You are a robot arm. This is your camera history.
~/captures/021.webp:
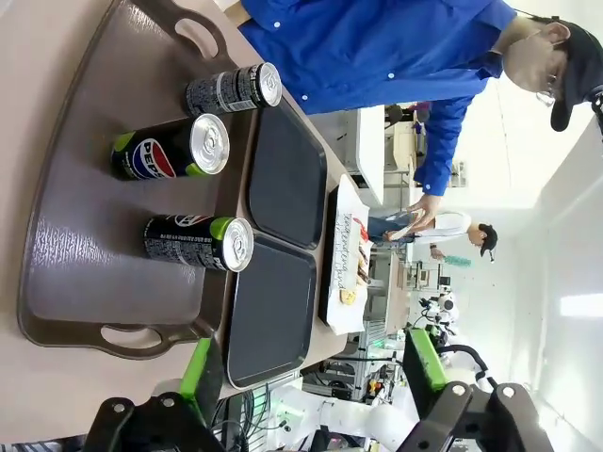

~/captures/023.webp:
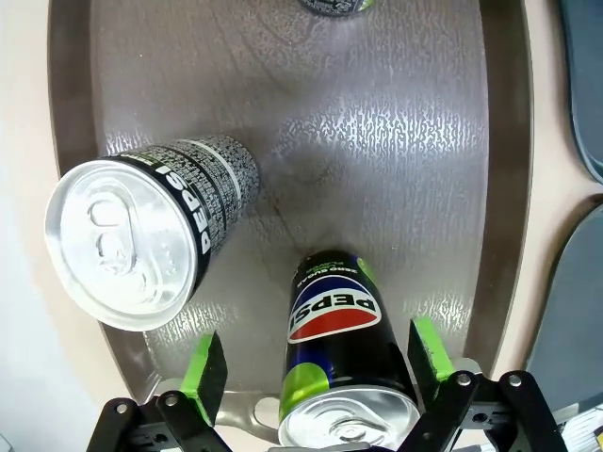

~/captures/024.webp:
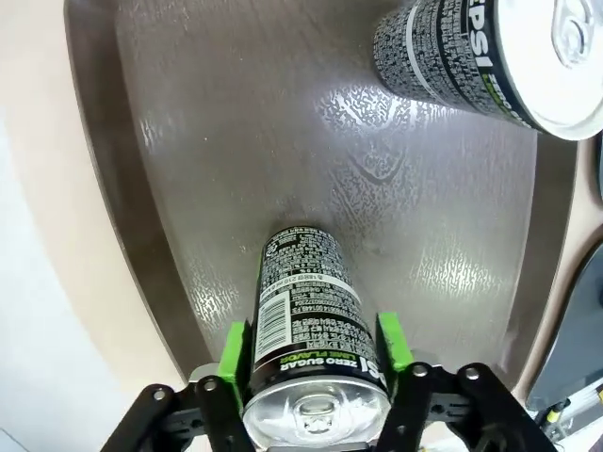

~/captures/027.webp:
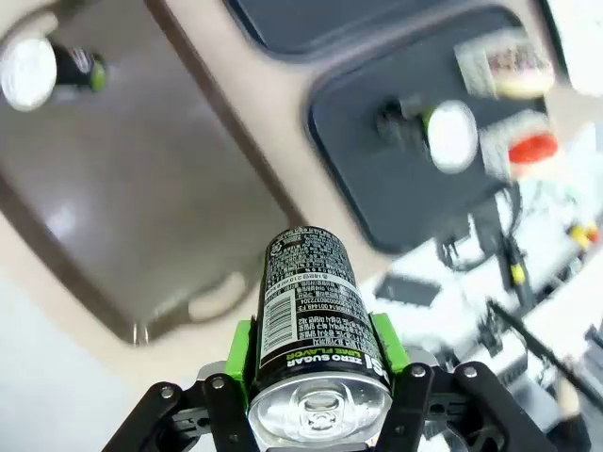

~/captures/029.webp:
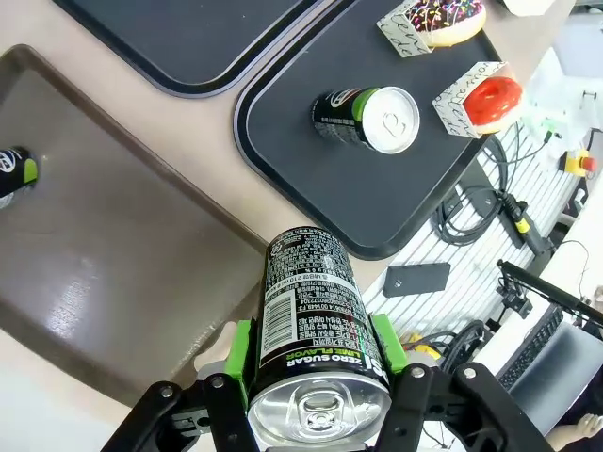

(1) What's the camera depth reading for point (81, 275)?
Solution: Roughly 0.32 metres.
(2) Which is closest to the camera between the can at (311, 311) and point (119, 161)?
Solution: Should be the can at (311, 311).
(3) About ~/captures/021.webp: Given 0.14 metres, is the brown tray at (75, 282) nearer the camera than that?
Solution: no
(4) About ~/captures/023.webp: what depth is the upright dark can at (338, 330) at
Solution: The depth is 0.13 metres.
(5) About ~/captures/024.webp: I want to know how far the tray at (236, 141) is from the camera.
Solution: 0.18 metres from the camera.
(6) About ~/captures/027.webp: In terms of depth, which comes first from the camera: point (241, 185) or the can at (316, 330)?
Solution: The nearer one is the can at (316, 330).
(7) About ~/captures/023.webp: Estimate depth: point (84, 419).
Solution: Point (84, 419) sits about 0.31 metres away.
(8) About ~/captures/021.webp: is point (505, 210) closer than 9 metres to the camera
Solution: yes
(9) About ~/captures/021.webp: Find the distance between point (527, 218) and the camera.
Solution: Somewhere near 4.43 metres.
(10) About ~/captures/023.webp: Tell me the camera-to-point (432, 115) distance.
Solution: It's 0.18 metres away.
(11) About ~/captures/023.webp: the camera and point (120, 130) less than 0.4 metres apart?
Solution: yes
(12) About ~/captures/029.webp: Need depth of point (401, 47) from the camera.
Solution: Roughly 0.33 metres from the viewpoint.
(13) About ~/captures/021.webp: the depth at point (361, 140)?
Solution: It's 1.31 metres away.
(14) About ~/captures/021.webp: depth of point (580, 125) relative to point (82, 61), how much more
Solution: 2.57 metres.
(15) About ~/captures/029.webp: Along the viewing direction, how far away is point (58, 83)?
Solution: The camera is 0.25 metres from point (58, 83).
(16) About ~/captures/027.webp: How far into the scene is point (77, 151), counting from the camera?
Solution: 0.30 metres from the camera.
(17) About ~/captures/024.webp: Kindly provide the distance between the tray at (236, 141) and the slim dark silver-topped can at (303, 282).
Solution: Estimated: 0.09 metres.
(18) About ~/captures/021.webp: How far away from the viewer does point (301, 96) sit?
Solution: 0.77 metres, roughly.
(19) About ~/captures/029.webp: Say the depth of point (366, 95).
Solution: Depth: 0.24 metres.
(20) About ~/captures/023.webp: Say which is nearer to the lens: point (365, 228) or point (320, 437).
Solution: Point (320, 437) is closer.
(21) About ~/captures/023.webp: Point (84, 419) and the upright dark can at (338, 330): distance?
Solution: Estimated: 0.38 metres.
